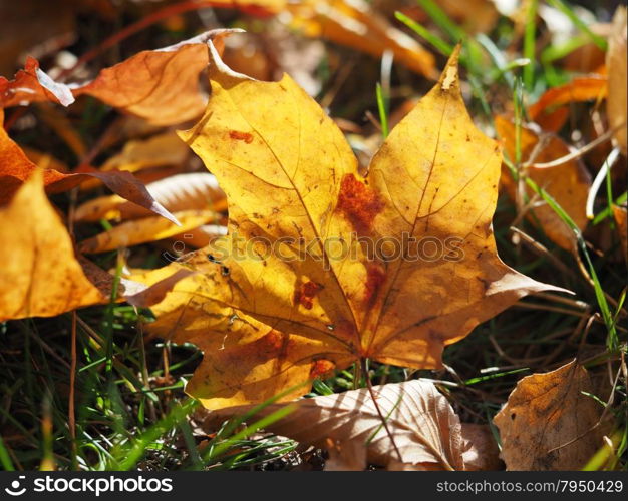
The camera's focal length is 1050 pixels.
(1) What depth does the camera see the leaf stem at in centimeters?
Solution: 26.5 cm
